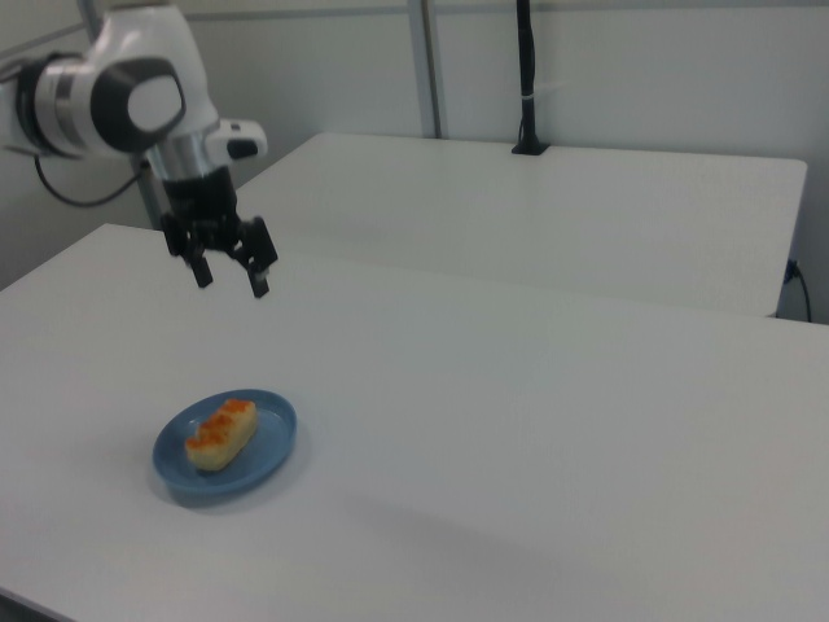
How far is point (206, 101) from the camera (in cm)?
84.9
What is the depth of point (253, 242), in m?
0.90
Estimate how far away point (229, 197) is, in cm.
90.3
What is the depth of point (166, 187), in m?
0.88
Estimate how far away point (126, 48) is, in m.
0.75
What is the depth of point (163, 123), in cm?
77.2
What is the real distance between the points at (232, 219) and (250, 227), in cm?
3.1
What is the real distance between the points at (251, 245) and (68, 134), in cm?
23.0
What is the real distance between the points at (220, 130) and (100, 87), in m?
0.16
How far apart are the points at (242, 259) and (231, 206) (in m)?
0.06
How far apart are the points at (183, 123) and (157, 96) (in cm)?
6.8
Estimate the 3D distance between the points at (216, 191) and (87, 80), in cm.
19.4
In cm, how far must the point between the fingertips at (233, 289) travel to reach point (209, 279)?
4.4
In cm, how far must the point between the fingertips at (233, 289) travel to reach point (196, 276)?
5.1
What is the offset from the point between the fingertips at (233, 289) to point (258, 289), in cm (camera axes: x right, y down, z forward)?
3.8, 0.1, -3.5
